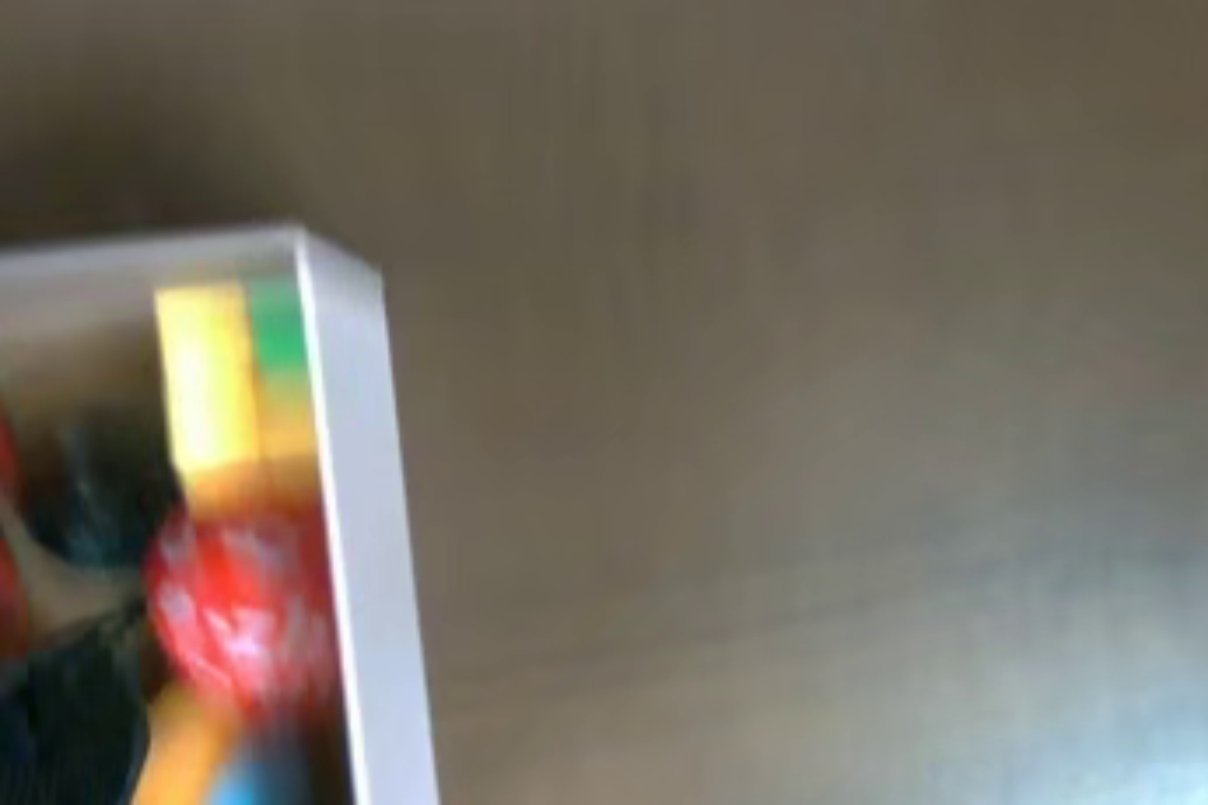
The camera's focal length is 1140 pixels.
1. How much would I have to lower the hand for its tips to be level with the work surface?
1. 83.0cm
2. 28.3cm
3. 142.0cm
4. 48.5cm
2. 28.3cm
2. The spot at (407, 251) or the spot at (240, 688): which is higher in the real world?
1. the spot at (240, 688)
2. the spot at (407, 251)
1. the spot at (240, 688)
